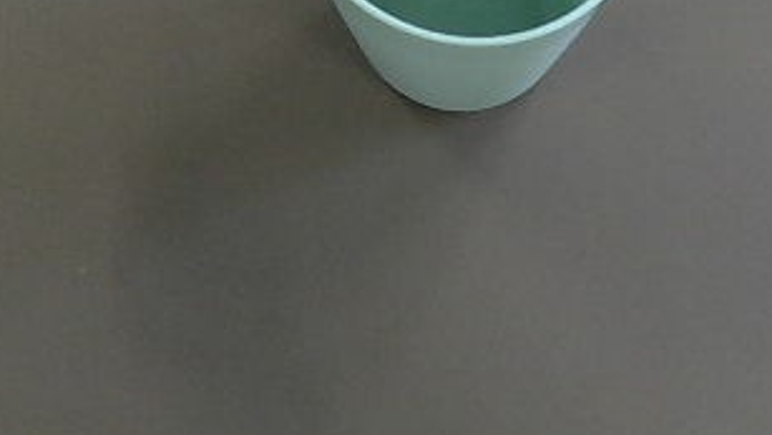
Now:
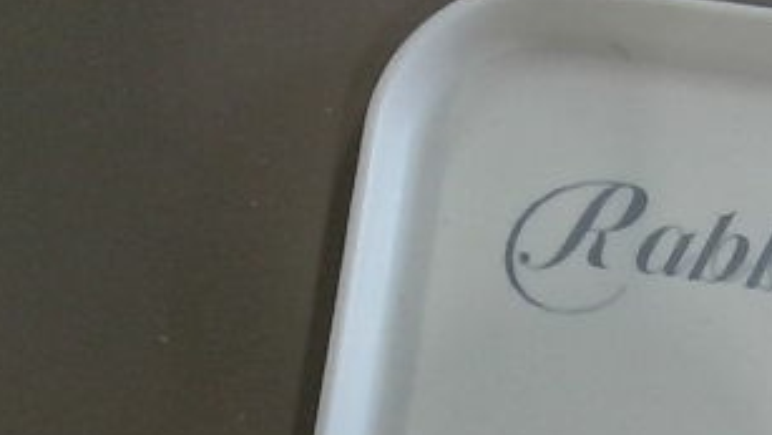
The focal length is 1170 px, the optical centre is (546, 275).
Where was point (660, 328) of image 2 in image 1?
out of view
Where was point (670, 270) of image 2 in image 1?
out of view
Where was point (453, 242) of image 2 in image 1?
out of view
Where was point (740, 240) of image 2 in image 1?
out of view
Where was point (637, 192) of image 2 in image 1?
out of view
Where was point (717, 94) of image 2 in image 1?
out of view
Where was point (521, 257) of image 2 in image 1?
out of view
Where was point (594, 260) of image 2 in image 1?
out of view
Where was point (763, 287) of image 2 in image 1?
out of view
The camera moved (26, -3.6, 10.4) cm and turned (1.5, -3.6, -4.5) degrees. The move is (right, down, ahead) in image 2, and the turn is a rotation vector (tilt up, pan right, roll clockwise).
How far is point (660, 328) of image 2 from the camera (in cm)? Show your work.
In image 1: out of view, so can't triangulate
Estimated depth: about 22.8 cm
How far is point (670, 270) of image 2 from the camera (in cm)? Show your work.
In image 1: out of view, so can't triangulate
Estimated depth: about 23.0 cm
